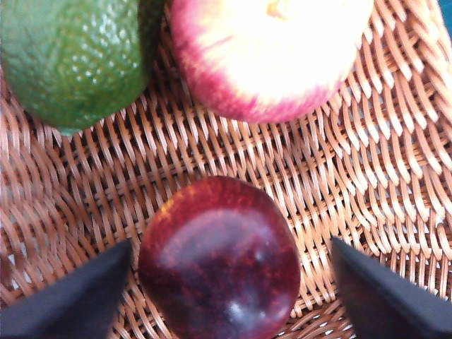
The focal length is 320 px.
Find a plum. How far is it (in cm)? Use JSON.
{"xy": [220, 260], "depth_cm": 9.9}
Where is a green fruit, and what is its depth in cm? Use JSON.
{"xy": [71, 59], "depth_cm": 10.5}
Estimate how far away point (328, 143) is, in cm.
16.9
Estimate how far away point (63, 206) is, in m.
0.14
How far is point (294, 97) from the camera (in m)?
0.10
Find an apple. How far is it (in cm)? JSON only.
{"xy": [268, 57], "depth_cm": 9.9}
